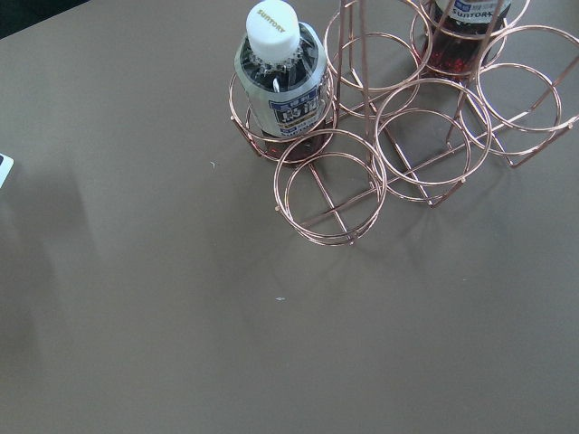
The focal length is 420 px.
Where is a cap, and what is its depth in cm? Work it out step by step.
Pixel: (272, 24)
Opposite edges: (247, 31), (298, 31)
Size in the image = 298 - 247 = 51 px
Real size ≈ 2.9 cm
Distance = focal length · real size / size in the image = 420 · 2.9 / 51 = 23.9 cm
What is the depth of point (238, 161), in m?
0.458
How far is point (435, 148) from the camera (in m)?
0.431
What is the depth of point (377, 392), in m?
0.401
